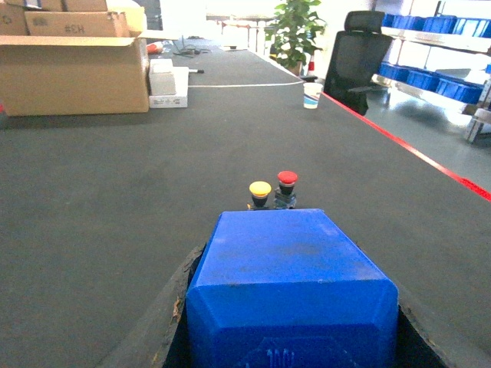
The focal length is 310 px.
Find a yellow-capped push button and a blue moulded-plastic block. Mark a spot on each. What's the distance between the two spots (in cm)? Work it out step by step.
Yellow-capped push button: at (261, 194), depth ≈ 55.5 cm
Blue moulded-plastic block: at (290, 295), depth ≈ 6.5 cm
Gap across the image ≈ 1.9 cm
Depth gap = 55.5 - 6.5 = 49.0 cm
Total distance = √(gap across the image² + depth gap²) = √(1.9² + 49.0²) = 49.0 cm
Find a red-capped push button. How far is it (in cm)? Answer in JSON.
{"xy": [287, 186], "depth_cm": 59.9}
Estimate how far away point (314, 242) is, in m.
0.08
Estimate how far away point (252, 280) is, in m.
0.07
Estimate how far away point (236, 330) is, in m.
0.06
